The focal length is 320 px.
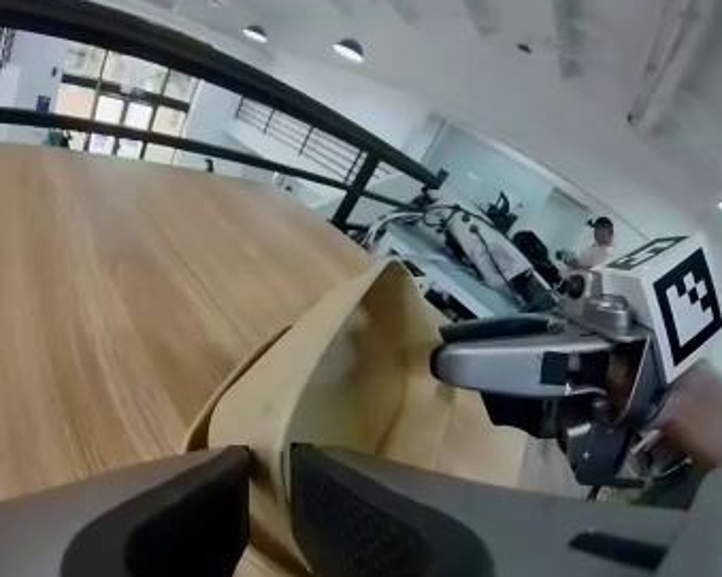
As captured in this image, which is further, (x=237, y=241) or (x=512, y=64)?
(x=512, y=64)

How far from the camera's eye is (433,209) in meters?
1.24

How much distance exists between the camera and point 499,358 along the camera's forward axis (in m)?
0.20

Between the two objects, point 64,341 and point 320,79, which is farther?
point 320,79

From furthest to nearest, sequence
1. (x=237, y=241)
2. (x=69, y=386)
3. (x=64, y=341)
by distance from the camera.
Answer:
(x=237, y=241) > (x=64, y=341) > (x=69, y=386)

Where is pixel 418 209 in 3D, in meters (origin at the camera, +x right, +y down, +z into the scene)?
(0.232, -0.308, 1.290)

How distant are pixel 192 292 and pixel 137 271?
0.06m

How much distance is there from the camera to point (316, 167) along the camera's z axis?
650.8 centimetres

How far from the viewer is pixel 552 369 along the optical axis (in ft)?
0.61

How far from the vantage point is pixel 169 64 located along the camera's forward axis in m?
0.53

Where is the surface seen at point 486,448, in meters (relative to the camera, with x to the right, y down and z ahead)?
(0.159, 0.190, 0.378)

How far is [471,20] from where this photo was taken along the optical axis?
13.913 feet

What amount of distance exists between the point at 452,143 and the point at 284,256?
633.5 centimetres

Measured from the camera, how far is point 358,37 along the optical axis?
5410 mm

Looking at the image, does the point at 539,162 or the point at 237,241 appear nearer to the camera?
the point at 237,241

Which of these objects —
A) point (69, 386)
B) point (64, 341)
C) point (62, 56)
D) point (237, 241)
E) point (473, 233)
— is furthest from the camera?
point (62, 56)

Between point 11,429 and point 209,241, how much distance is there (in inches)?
13.34

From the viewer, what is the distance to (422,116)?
5.68 metres

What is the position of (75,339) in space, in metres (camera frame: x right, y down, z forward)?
(-0.209, 0.040, 0.179)

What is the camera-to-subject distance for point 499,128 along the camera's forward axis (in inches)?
199.59

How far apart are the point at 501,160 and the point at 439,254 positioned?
5295mm

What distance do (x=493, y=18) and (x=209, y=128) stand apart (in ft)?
18.97

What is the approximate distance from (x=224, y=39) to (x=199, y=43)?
24.068 feet
